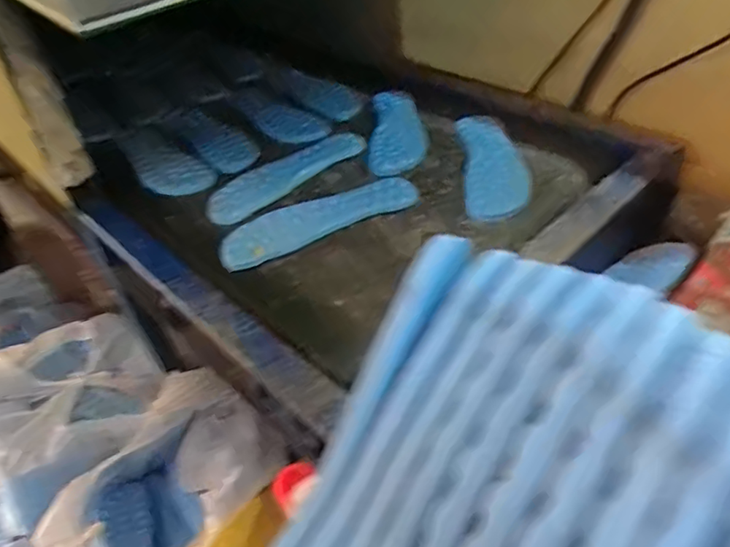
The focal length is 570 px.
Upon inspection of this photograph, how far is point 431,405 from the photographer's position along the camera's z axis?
205 millimetres

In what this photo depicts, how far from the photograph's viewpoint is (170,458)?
0.966 meters

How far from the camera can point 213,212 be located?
2.417 feet

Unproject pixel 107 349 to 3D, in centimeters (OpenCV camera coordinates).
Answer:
(-43.6, 12.9, 97.2)

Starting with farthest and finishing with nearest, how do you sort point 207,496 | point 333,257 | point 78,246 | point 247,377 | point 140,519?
point 78,246
point 140,519
point 207,496
point 333,257
point 247,377

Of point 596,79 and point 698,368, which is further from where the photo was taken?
point 596,79

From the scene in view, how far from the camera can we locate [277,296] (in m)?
0.621

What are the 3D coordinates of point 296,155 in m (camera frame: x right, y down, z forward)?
(-0.097, -0.165, 0.804)

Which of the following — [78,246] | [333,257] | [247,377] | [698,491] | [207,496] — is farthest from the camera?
[78,246]

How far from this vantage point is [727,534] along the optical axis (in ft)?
0.461

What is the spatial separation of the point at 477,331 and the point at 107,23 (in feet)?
1.213

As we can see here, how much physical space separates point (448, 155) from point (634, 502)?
674 millimetres

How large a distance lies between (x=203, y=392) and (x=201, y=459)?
104mm

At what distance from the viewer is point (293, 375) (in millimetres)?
523

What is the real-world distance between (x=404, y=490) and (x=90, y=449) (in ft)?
2.632

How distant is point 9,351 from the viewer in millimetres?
966

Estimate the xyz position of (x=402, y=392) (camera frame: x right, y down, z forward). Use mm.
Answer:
(14, 44, 211)

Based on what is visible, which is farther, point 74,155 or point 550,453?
point 74,155

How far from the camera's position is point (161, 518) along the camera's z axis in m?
0.957

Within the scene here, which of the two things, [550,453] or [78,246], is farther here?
[78,246]

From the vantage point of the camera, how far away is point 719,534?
141 millimetres

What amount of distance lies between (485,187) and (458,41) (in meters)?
0.354

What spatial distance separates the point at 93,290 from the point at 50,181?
986 millimetres
